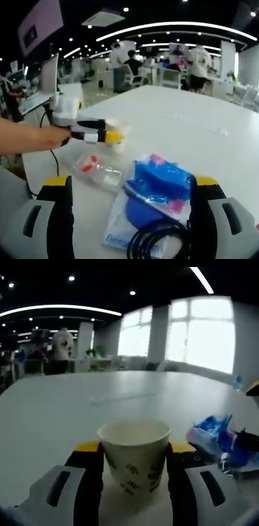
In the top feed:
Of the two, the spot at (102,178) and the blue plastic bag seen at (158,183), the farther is the spot at (102,178).
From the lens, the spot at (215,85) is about two thousand eighty-three millimetres away.
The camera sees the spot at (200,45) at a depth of one thousand six hundred forty-two millimetres.
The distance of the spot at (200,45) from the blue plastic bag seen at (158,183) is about two thousand eight hundred seventy-six millimetres.
